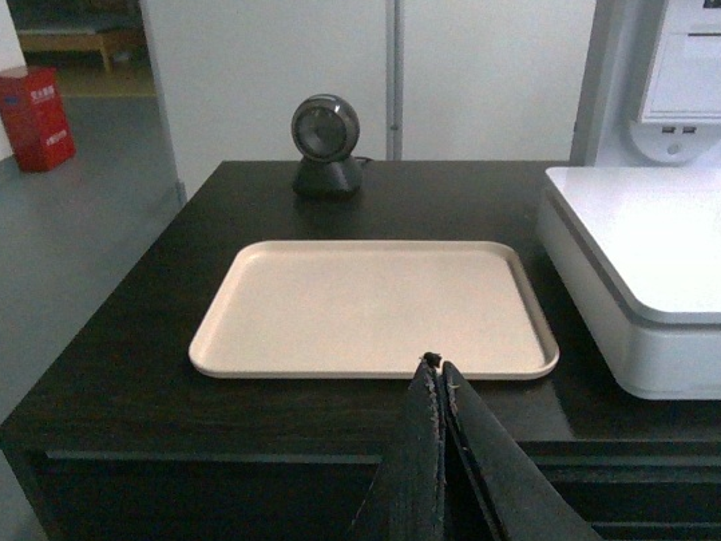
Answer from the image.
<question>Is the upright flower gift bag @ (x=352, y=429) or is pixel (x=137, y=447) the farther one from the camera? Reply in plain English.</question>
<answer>No upright flower gift bag in view, so I can't say.</answer>
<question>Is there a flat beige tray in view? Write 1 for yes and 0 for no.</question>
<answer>1</answer>
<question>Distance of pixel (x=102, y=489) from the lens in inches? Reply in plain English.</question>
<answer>Maybe 16.2 inches.</answer>
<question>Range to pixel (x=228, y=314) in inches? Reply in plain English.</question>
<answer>I'd estimate 20.1 inches.</answer>
